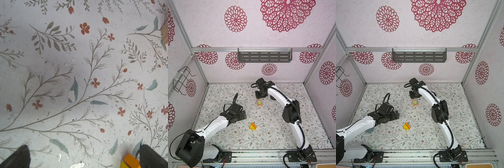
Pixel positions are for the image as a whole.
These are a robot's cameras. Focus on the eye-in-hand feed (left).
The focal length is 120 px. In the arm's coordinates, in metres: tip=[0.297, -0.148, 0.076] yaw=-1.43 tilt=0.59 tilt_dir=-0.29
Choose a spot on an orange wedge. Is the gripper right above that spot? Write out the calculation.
Orange wedge: pixel (132, 162)
Going straight down, the gripper lands at: (70, 126)
Error right in the picture ≈ 0.091 m
Error up in the picture ≈ -0.051 m
Picture right, in the arm's axes = (cos(yaw), sin(yaw)) = (cos(-1.43), sin(-1.43)) = (0.140, -0.990)
Picture up, in the arm's axes = (-sin(yaw), cos(yaw)) = (0.990, 0.140)
Move = error right · picture right + error up · picture up = 0.091 · (0.140, -0.990) + (-0.051) · (0.990, 0.140) = (-0.038, -0.097) m
New position = tip + move = (0.297, -0.148) + (-0.038, -0.097) = (0.259, -0.245) m
Distance to move = √((-0.038)² + (-0.097)²) = 0.104 m
Lined up (within 0.02 m)? 0.104 ≥ 0.02, so no
